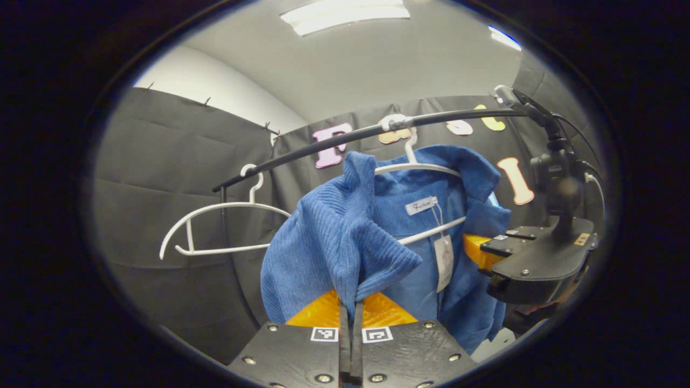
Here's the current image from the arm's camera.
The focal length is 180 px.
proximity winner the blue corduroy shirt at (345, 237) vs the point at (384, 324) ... point at (384, 324)
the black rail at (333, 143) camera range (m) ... 0.28
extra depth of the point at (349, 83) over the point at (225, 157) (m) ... 1.07
